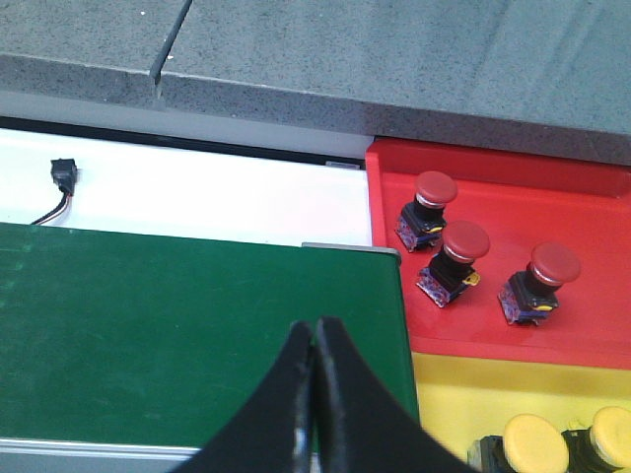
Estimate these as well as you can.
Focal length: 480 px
Q1. With the wrist camera held in place, toward which side should the yellow button at (535, 448) be moved to centre it horizontally in the image?
A1. Left

Q2. Is the yellow tray at (469, 396) farther from the gripper's fingertips than 24 centimetres, taking the shortest straight path? (yes/no)
A2. Yes

